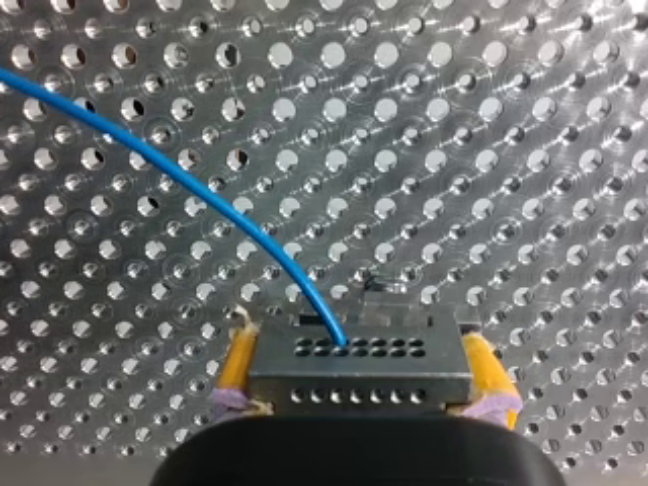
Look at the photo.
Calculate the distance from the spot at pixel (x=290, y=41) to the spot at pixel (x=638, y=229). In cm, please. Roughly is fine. Estimated: 16 cm.
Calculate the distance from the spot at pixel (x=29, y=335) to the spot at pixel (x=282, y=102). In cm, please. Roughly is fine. Estimated: 17 cm.
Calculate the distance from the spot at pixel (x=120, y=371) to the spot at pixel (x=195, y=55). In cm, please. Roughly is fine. Estimated: 16 cm.
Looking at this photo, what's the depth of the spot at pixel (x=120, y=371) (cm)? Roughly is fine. Roughly 30 cm.
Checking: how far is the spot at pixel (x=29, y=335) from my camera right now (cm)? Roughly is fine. That's 30 cm.
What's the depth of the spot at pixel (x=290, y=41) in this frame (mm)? Roughly 236 mm.
